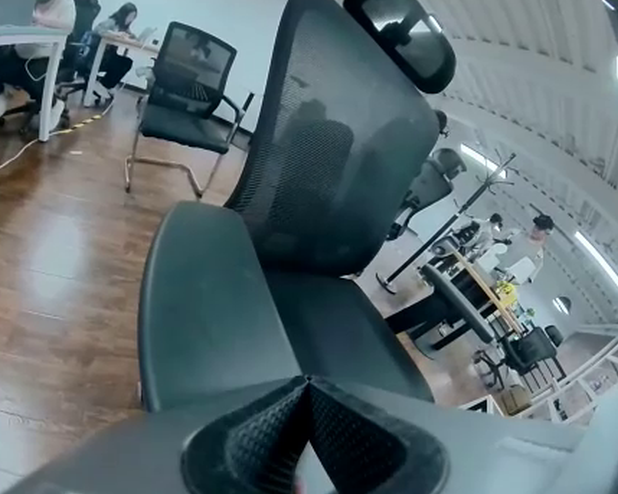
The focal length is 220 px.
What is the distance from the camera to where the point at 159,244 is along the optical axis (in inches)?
4.92

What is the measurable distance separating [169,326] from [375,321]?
0.520 metres

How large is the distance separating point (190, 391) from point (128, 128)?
242.0 cm

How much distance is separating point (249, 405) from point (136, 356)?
30.49 inches

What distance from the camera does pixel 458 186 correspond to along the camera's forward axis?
3.740 m

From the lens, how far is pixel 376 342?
46.6 cm

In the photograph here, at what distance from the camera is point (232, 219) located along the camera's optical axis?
19.6cm

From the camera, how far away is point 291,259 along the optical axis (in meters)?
0.506

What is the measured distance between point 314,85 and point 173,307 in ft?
1.360

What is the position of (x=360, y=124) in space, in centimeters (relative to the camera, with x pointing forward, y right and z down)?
(41.9, 10.5, -25.2)

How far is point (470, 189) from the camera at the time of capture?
11.795 ft

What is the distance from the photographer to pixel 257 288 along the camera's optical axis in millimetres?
143

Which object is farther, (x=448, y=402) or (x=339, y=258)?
(x=448, y=402)

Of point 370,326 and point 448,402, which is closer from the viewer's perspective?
point 370,326

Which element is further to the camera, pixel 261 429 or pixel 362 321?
pixel 362 321

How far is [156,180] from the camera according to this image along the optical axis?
4.137 feet

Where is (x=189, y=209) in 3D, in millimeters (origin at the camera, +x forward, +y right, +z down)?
(171, -101, -34)

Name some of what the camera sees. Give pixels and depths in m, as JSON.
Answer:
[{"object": "armrest", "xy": [208, 314], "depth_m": 0.107}]
